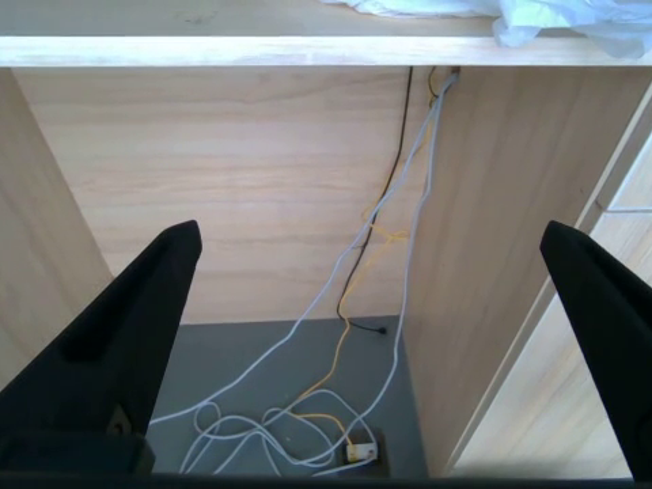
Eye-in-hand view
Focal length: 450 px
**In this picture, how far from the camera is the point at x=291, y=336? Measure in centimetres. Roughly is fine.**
The depth is 111 centimetres.

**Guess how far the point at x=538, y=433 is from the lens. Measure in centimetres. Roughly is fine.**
The depth is 64 centimetres.

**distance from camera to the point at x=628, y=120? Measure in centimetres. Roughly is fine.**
Maybe 31 centimetres.

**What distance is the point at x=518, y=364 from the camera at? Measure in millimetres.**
I'd estimate 502 millimetres.

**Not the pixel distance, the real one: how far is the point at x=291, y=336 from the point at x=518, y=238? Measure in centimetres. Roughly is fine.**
Best guess: 73 centimetres.

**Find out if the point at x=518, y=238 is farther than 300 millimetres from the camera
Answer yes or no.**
yes

